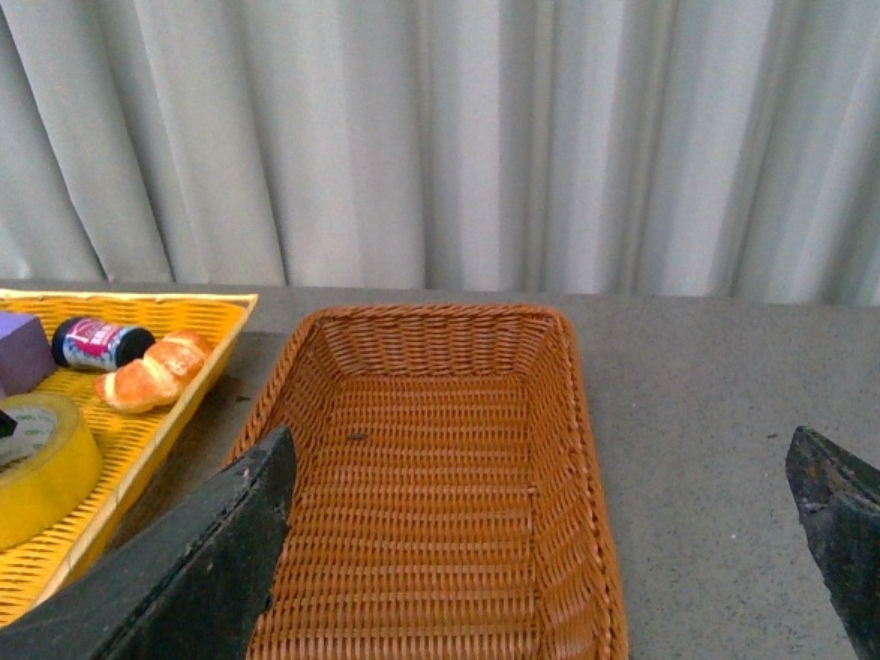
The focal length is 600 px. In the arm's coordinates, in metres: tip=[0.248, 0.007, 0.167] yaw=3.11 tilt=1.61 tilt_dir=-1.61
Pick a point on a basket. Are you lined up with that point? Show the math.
Basket: pixel (451, 536)
Going straight down, the gripper lands: below the image
Error right in the image ≈ -0.035 m
Error up in the image ≈ 0.207 m
Image right, in the arm's axes = (cos(yaw), sin(yaw)) = (cos(3.11), sin(3.11)) = (-1.000, 0.032)
Image up, in the arm's axes = (-sin(yaw), cos(yaw)) = (-0.032, -1.000)
Move = error right × image right + error up × image up = -0.035 × (-1.000, 0.032) + 0.207 × (-0.032, -1.000) = (0.028, -0.208) m
Target = tip + move = (0.248, 0.007) + (0.028, -0.208) = (0.276, -0.201) m
Length of the move = √(0.028² + (-0.208)²) = 0.210 m
Lined up (within 0.02 m)? 0.210 ≥ 0.02, so no
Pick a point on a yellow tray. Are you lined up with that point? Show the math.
Yellow tray: pixel (38, 558)
Going straight down, the gripper lands: below the image
Error right in the image ≈ -0.311 m
Error up in the image ≈ 0.193 m
Image right, in the arm's axes = (cos(yaw), sin(yaw)) = (cos(3.11), sin(3.11)) = (-1.000, 0.032)
Image up, in the arm's axes = (-sin(yaw), cos(yaw)) = (-0.032, -1.000)
Move = error right × image right + error up × image up = -0.311 × (-1.000, 0.032) + 0.193 × (-0.032, -1.000) = (0.305, -0.203) m
Target = tip + move = (0.248, 0.007) + (0.305, -0.203) = (0.553, -0.196) m
Length of the move = √(0.305² + (-0.203)²) = 0.366 m
Lined up (within 0.02 m)? 0.366 ≥ 0.02, so no
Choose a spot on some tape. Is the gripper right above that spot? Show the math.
Tape: pixel (51, 461)
Going straight down, the gripper lands: below the image
Error right in the image ≈ -0.311 m
Error up in the image ≈ 0.234 m
Image right, in the arm's axes = (cos(yaw), sin(yaw)) = (cos(3.11), sin(3.11)) = (-1.000, 0.032)
Image up, in the arm's axes = (-sin(yaw), cos(yaw)) = (-0.032, -1.000)
Move = error right × image right + error up × image up = -0.311 × (-1.000, 0.032) + 0.234 × (-0.032, -1.000) = (0.304, -0.244) m
Target = tip + move = (0.248, 0.007) + (0.304, -0.244) = (0.552, -0.237) m
Length of the move = √(0.304² + (-0.244)²) = 0.390 m
Lined up (within 0.02 m)? 0.390 ≥ 0.02, so no
